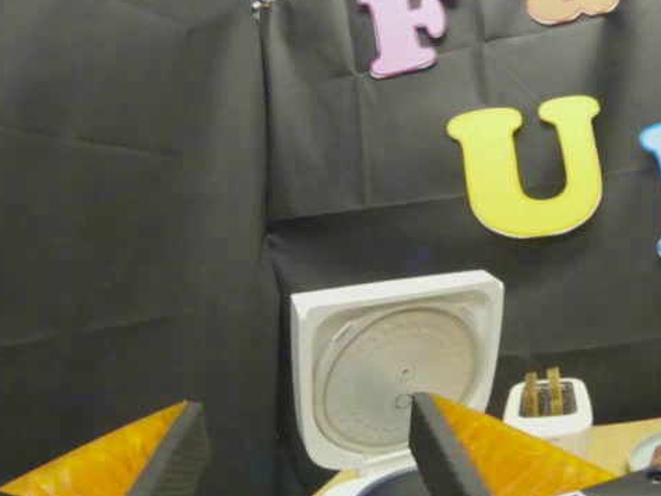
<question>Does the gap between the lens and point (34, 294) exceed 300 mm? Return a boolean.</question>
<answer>true</answer>
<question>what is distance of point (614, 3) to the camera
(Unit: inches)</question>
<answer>about 29.8 in</answer>
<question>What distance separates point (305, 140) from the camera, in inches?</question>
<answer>about 47.8 in</answer>
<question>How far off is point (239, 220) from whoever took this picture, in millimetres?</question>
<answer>about 1155 mm</answer>
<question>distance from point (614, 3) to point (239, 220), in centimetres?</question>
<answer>about 116.7 cm</answer>
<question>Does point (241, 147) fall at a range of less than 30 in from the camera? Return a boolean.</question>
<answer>false</answer>
